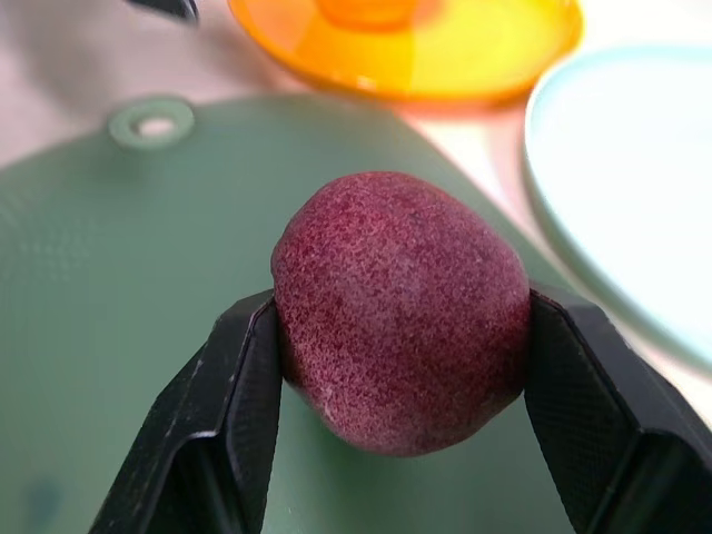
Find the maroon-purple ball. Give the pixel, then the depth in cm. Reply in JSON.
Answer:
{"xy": [401, 267], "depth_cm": 7.7}

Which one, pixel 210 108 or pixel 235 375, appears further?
pixel 210 108

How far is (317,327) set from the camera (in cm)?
7.9

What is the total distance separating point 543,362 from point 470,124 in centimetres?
16.5

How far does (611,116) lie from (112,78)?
0.255 m

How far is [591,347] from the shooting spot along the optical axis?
0.067 m

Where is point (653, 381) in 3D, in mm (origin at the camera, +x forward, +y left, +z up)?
(62, -43, -16)

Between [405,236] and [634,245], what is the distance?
0.146 m

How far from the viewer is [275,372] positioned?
0.084m

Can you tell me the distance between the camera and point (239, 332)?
0.247 feet

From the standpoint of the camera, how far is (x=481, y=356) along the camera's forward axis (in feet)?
0.251

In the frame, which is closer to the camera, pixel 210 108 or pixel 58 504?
pixel 58 504

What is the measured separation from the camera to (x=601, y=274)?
159 millimetres

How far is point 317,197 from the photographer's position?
92 millimetres

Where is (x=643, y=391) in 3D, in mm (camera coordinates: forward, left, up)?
(60, -41, -17)

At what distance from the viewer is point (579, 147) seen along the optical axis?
208 mm

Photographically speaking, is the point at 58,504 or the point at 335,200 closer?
the point at 335,200

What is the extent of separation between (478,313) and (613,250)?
13.1cm
